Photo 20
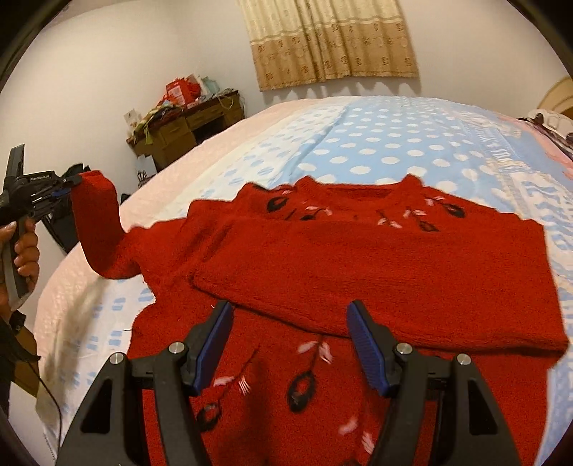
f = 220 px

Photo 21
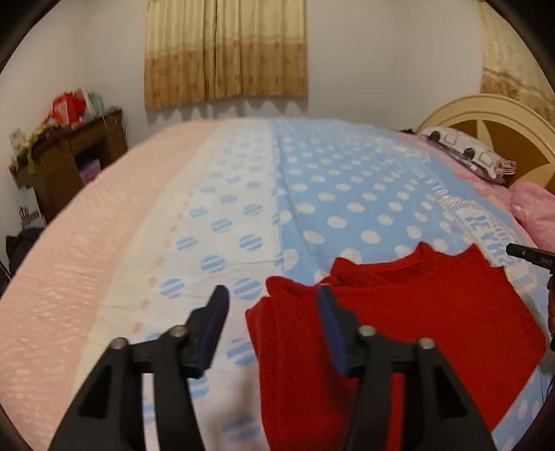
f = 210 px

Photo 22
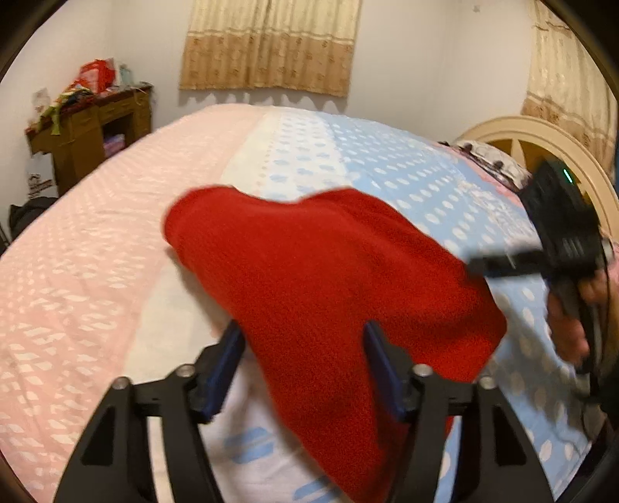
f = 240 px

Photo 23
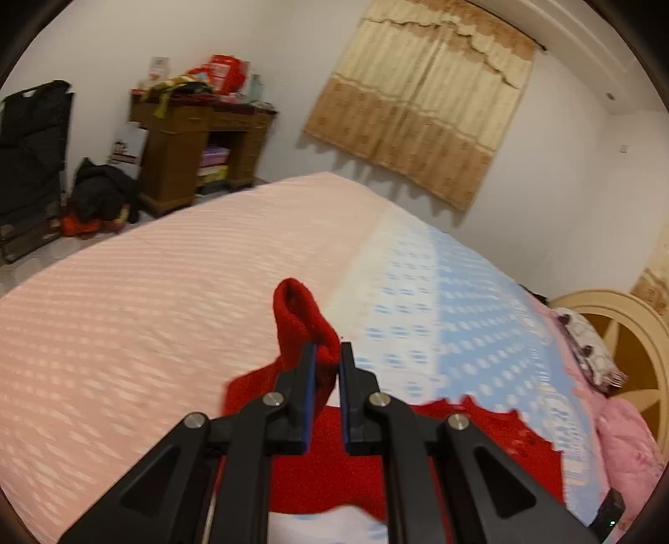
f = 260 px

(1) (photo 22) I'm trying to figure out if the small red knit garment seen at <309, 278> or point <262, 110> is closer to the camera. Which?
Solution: The nearer one is the small red knit garment seen at <309, 278>.
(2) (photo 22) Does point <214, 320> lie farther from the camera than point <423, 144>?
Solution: no
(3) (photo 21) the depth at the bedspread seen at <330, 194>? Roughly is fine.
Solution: The camera is 378 mm from the bedspread seen at <330, 194>.
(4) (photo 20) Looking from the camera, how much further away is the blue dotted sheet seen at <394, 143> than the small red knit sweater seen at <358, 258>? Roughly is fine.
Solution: 183 mm more distance.
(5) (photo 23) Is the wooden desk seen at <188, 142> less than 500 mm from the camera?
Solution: no
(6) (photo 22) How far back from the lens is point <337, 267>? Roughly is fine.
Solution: The depth is 126 mm.
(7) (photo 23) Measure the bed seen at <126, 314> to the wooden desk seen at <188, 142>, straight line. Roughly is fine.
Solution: Estimated: 1406 mm.
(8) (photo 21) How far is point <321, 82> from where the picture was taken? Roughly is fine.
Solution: Roughly 1548 mm from the viewpoint.
